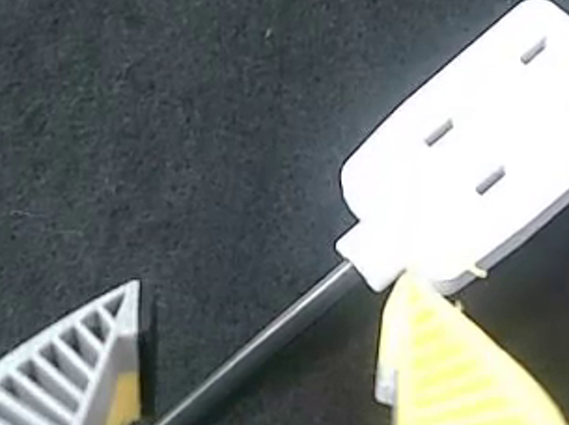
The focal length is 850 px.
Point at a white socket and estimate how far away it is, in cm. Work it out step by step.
Position in the image: (502, 138)
Edges: (425, 84), (544, 223)
Apparent span = sqrt((544 - 425)^2 + (223 - 84)^2) = 183 px
Actual span ≈ 3.0 cm
Depth = focal length * actual span / apparent span = 850 * 3.0 / 183 = 13.9 cm
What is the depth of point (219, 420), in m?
0.16
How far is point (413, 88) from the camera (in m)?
0.17
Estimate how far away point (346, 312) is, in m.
0.16
